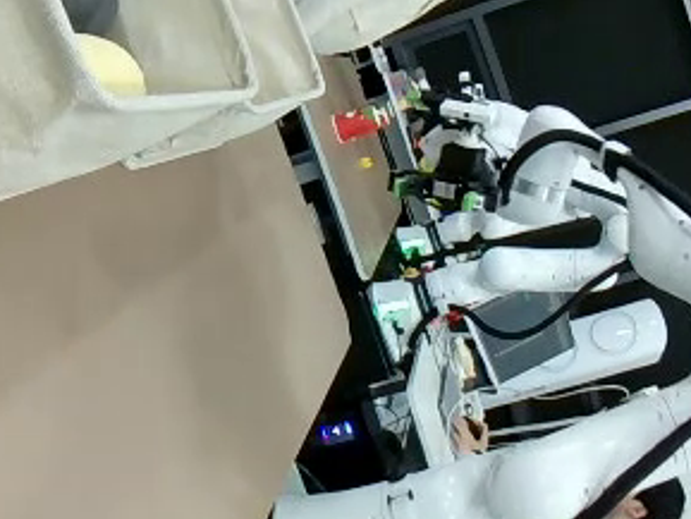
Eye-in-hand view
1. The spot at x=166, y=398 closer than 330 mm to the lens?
no
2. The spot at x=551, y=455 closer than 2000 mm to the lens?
yes
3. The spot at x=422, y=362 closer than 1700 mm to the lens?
no
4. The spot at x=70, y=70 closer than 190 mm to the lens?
no
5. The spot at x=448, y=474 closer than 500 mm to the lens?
no
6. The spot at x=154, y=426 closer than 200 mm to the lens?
no
